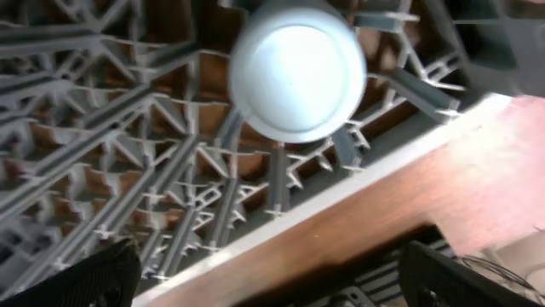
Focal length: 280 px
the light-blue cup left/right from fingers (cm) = right by 1.1
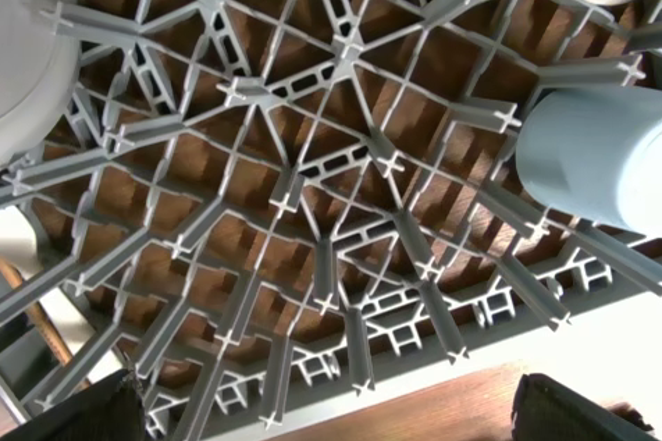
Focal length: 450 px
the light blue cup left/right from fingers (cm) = right by 12.4
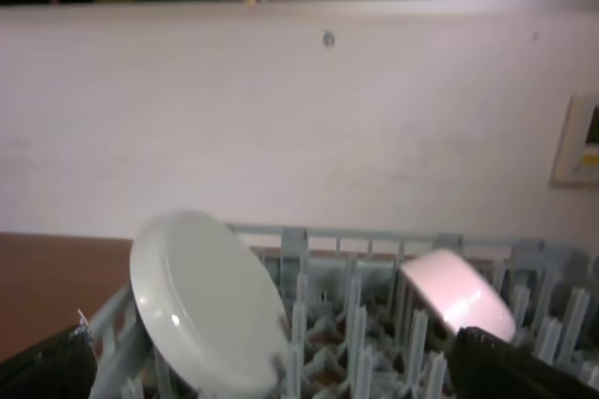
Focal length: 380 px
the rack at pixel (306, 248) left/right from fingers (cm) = right by 3.8
